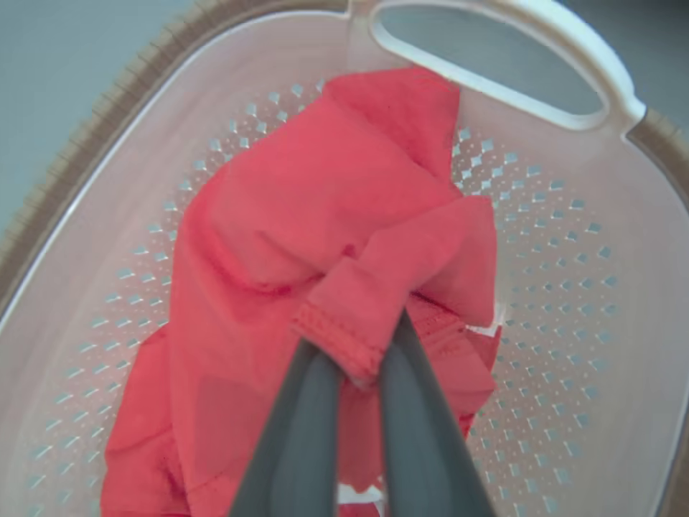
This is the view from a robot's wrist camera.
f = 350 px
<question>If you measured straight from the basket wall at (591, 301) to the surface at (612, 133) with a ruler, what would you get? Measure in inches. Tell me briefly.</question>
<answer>Roughly 2.9 inches.</answer>
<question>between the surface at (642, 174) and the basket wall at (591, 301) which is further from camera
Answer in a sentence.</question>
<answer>The basket wall at (591, 301) lies farther out.</answer>
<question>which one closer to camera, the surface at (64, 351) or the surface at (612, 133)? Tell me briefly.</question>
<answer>Looks like the surface at (612, 133).</answer>
